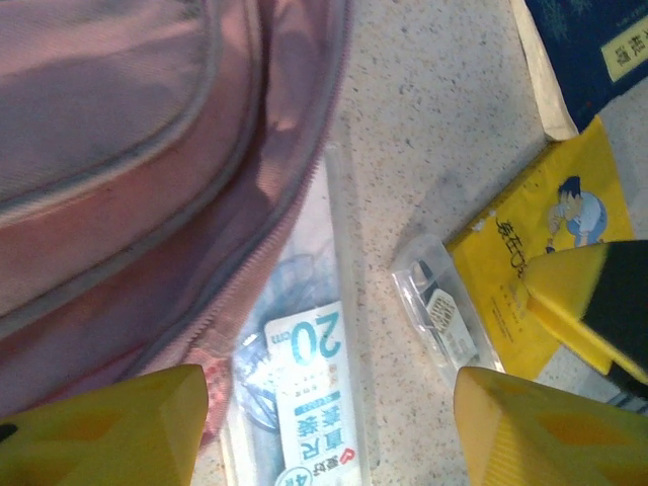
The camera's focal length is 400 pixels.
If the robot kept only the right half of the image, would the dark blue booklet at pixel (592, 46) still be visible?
yes
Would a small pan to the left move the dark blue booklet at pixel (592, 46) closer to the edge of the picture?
yes
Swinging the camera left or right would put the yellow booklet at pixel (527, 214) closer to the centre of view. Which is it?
right
